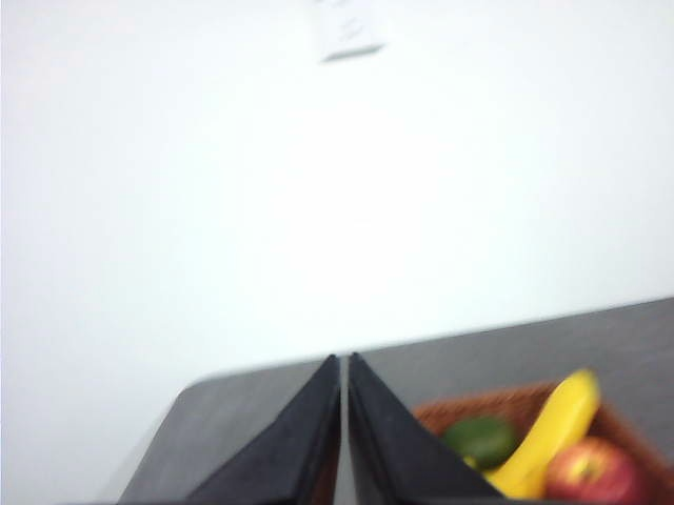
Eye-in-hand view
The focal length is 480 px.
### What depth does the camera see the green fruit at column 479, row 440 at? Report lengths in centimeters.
44.8

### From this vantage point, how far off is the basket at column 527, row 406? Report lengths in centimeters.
49.5

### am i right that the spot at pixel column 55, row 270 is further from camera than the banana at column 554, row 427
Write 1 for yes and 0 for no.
1

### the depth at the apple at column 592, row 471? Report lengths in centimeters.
36.8

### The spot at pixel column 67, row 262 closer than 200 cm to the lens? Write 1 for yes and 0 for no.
1

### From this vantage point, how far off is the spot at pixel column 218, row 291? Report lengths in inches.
29.4

